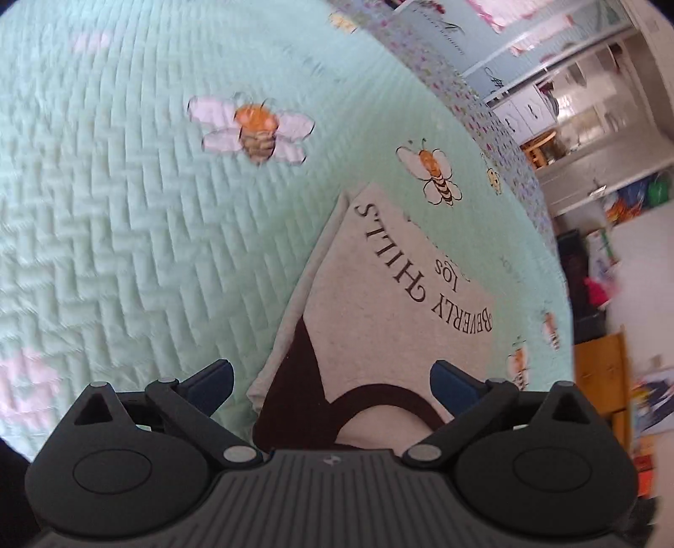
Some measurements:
Please report the distance between the lens and the surface at (461, 263).
Answer:
Approx. 471 mm
Find the distance between the surface at (100, 120) and the surface at (461, 263).
Answer:
Approx. 505 mm
If you measured from the camera, how much farther would the surface at (137, 326) be than the surface at (232, 458)?
Answer:
Approx. 113 mm
Estimate the camera's range to the surface at (128, 231).
Answer:
Approx. 186 mm
farther from camera: the surface at (100, 120) or the surface at (439, 32)?
Answer:
The surface at (439, 32)
What depth would a depth sensor at the camera report for the surface at (161, 301)?
Answer:
Approx. 189 mm
